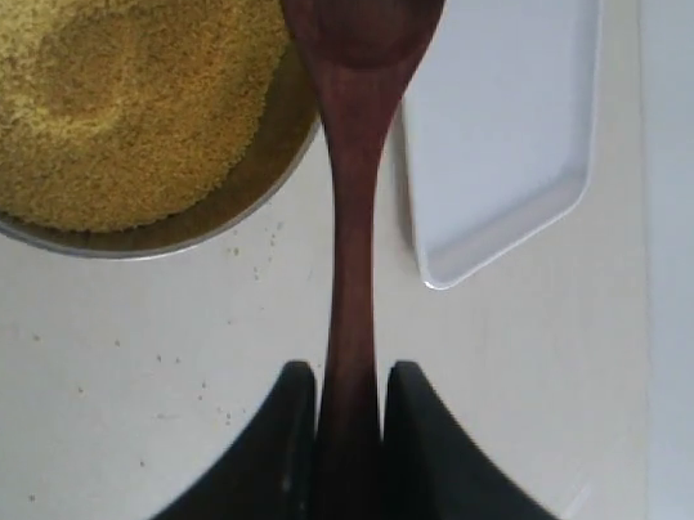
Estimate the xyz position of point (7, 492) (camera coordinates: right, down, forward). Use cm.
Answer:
(-13.9, 9.5, 26.7)

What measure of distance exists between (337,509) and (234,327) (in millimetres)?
229

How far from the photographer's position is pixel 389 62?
4.65 inches

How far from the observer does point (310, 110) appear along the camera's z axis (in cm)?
23.0

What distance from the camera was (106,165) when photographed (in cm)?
20.1

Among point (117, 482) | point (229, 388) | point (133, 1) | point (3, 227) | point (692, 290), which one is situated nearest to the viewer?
point (3, 227)

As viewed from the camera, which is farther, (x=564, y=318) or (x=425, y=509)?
(x=564, y=318)

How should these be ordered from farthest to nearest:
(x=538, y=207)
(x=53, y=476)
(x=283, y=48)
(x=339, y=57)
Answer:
(x=538, y=207) → (x=53, y=476) → (x=283, y=48) → (x=339, y=57)

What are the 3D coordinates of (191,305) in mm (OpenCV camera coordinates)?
(-72, 21, 297)

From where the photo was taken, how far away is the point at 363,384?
4.00 inches

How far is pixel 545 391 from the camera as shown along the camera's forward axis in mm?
583

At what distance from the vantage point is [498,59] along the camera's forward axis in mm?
388

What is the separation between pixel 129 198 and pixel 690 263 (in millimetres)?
555

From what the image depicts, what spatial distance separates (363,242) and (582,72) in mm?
402

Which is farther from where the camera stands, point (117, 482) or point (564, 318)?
point (564, 318)

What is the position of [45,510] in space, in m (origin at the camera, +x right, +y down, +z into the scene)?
(-0.130, 0.108, 0.281)

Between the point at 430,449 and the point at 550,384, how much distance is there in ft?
1.755

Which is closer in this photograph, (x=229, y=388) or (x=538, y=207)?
(x=229, y=388)

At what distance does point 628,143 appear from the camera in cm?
54.0

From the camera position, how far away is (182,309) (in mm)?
295

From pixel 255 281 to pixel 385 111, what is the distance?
0.211m

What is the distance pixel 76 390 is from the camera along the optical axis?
0.273 metres

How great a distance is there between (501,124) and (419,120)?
0.081 m
